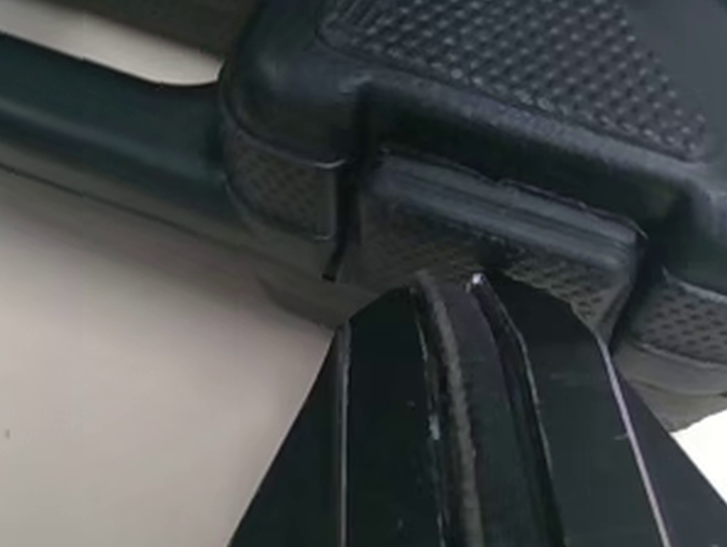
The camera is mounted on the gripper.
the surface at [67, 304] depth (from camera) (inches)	5.0
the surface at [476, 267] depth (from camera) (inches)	3.7
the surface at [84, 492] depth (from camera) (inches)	4.6
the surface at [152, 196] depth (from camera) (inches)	4.2
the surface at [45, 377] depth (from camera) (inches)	4.8
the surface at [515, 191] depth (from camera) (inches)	3.6
